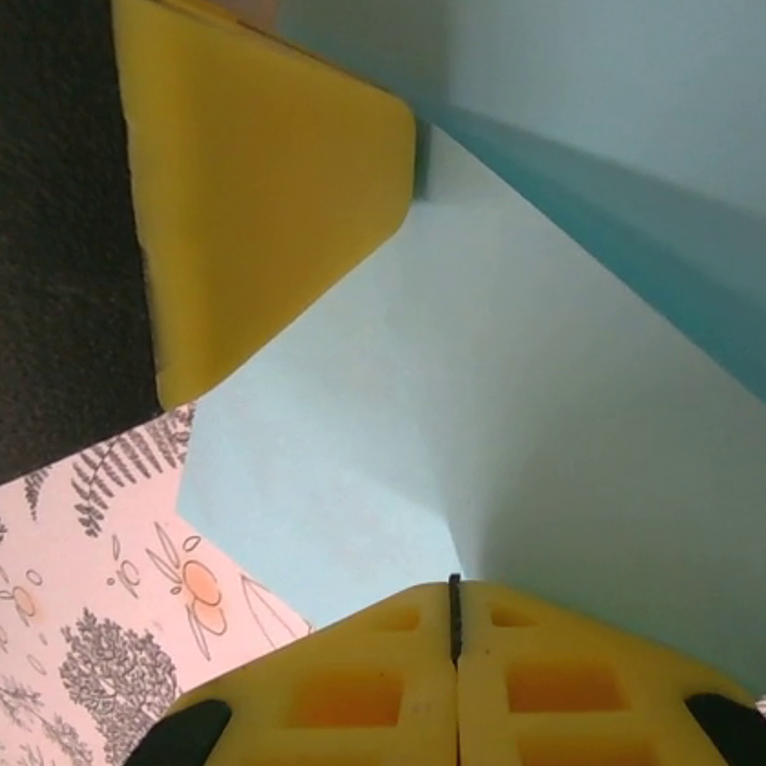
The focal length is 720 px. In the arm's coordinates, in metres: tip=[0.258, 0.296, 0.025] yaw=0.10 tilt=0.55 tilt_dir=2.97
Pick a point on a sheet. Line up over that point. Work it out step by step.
Sheet: at (624, 382)
Where the gripper would land: (499, 564)
Gap right in the picture ≈ 0.016 m
Gap up in the picture ≈ 0.031 m
Picture right, in the arm's axes = (cos(yaw), sin(yaw)) = (cos(0.10), sin(0.10)) = (0.995, 0.100)
Picture up, in the arm's axes = (-sin(yaw), cos(yaw)) = (-0.100, 0.995)
Move = gap right × picture right + gap up × picture up = 0.016 × (0.995, 0.100) + 0.031 × (-0.100, 0.995) = (0.013, 0.032) m
Target = tip + move = (0.258, 0.296) + (0.013, 0.032) = (0.271, 0.328) m
Distance to move = √(0.013² + 0.032²) = 0.035 m
Lined up before moving (within 0.02 m)? 0.035 ≥ 0.02, so no
